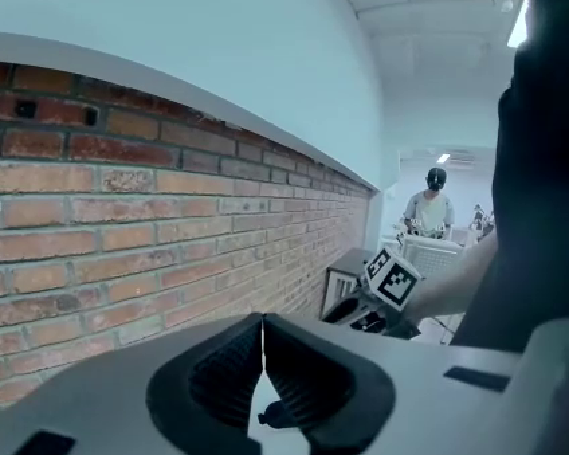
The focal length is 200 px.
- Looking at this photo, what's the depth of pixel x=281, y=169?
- 78.6 cm
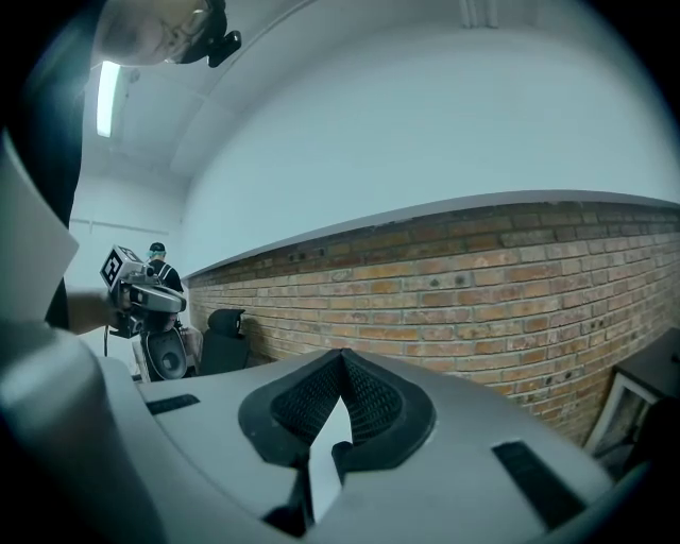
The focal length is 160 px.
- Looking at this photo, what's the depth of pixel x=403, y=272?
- 55.8 cm
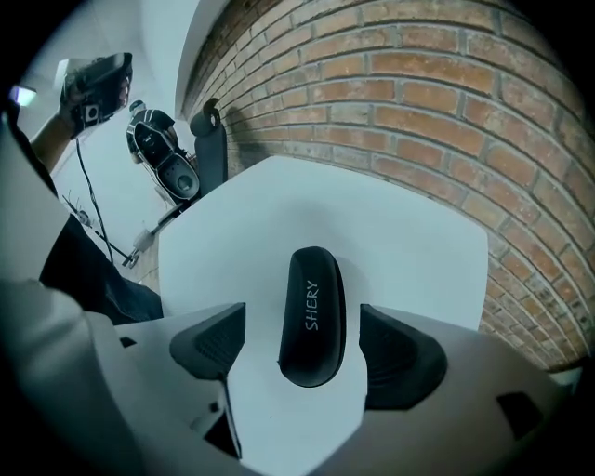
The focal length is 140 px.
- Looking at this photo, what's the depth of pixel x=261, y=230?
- 30.1 cm
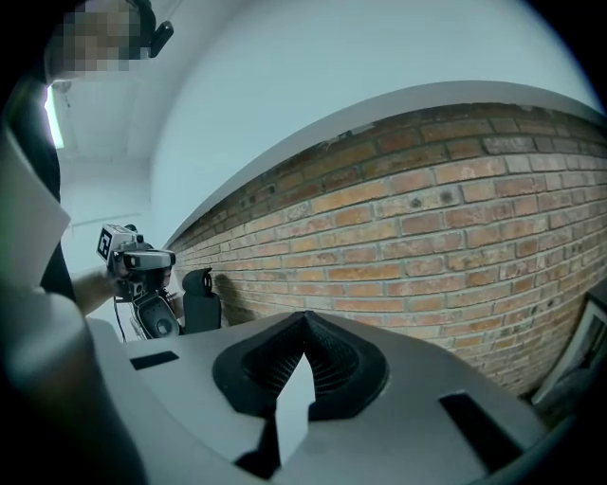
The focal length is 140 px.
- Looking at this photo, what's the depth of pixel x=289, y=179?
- 48.5 cm
